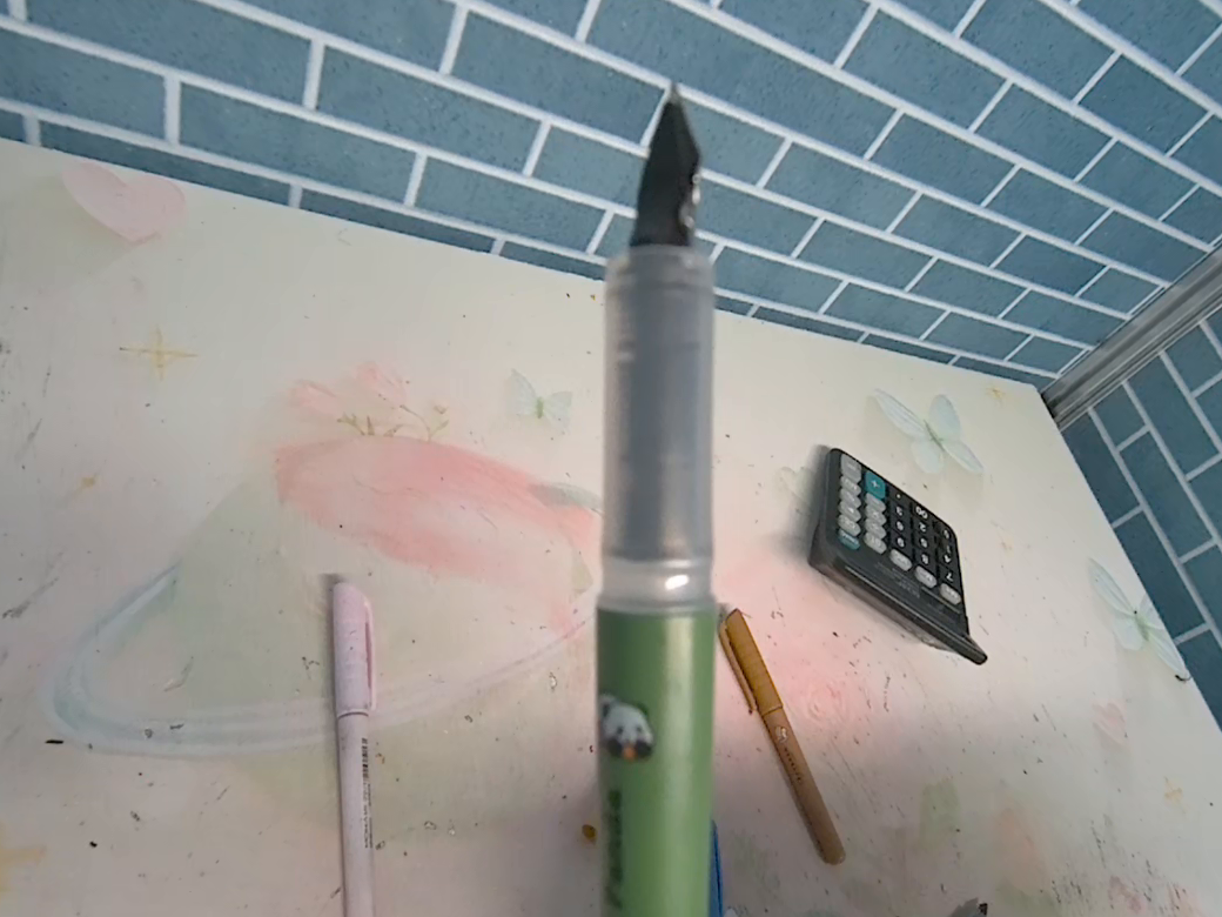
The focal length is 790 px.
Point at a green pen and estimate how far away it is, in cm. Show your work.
Pixel: (656, 610)
Opposite edges: (598, 646), (716, 649)
Size in pixels = sqrt((716 - 598)^2 + (649 - 646)^2) = 118 px
True size: about 1.1 cm
Distance from the camera = focal length * true size / size in pixels = 790 * 1.1 / 118 = 7.4 cm
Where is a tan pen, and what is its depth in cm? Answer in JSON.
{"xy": [765, 703], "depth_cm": 43.8}
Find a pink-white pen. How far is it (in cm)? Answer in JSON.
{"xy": [350, 610], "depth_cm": 34.9}
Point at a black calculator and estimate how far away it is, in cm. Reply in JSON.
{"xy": [883, 542], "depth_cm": 53.1}
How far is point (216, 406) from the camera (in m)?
0.376
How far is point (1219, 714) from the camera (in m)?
0.737
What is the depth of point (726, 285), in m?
0.606
